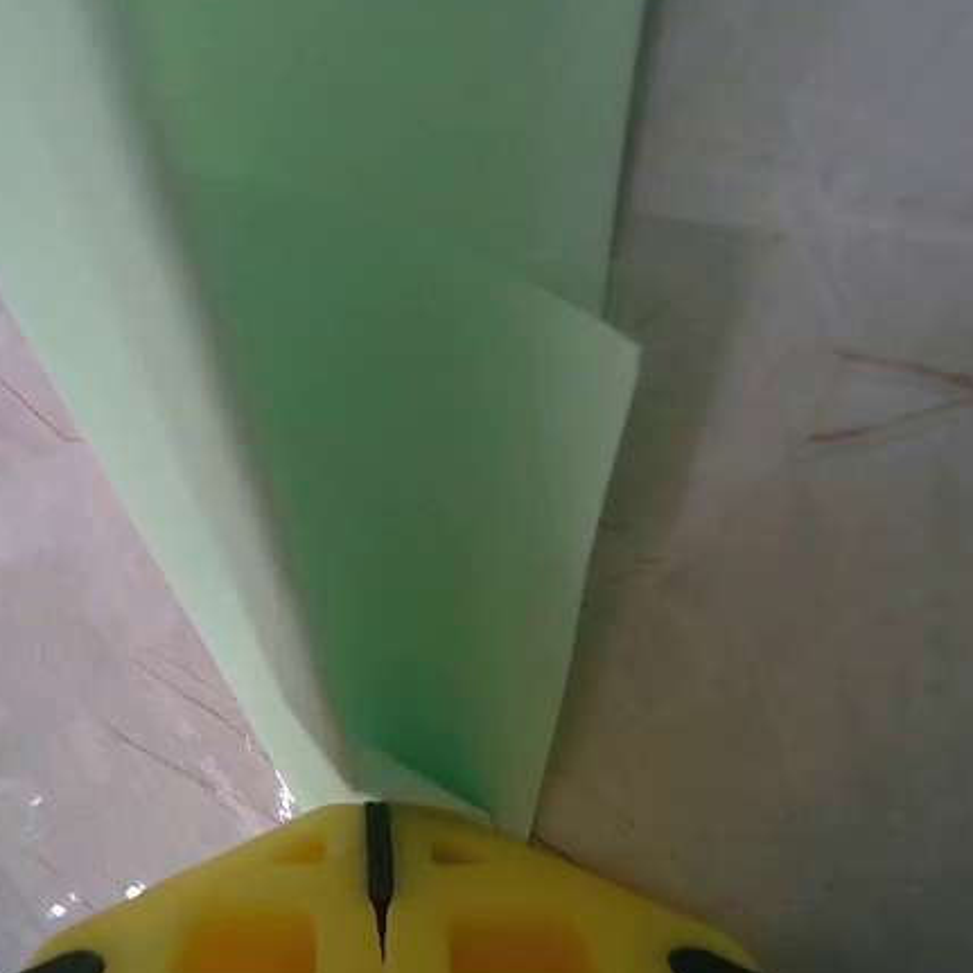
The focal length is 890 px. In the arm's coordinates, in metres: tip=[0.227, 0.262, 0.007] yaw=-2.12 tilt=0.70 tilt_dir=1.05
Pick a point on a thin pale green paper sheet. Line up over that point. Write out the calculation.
Thin pale green paper sheet: pixel (353, 443)
Going straight down, the gripper lands at: (401, 839)
Error right in the picture: about -0.004 m
Error up in the picture: about 0.045 m
Picture right, in the arm's axes = (cos(yaw), sin(yaw)) = (cos(-2.12), sin(-2.12)) = (-0.522, -0.853)
Picture up, in the arm's axes = (-sin(yaw), cos(yaw)) = (0.853, -0.522)
Move = error right * picture right + error up * picture up = -0.004 * (-0.522, -0.853) + 0.045 * (0.853, -0.522) = (0.040, -0.020) m
Target = tip + move = (0.227, 0.262) + (0.040, -0.020) = (0.267, 0.242) m
Distance to move = sqrt(0.040^2 + (-0.020)^2) = 0.045 m
Lined up before the move (within 0.02 m)? 0.045 >= 0.02, so no
